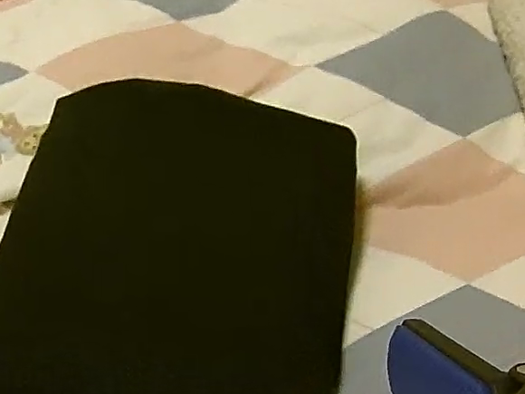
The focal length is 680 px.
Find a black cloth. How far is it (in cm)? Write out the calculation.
Pixel: (163, 297)
Opposite edges: (1, 242), (347, 294)
Size in the image = √((347 - 1)² + (294 - 242)²) = 350 px
Real size ≈ 23.1 cm
Depth = focal length · real size / size in the image = 680 · 23.1 / 350 = 44.9 cm
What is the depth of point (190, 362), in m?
0.39
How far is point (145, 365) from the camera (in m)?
0.39
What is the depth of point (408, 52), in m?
0.54
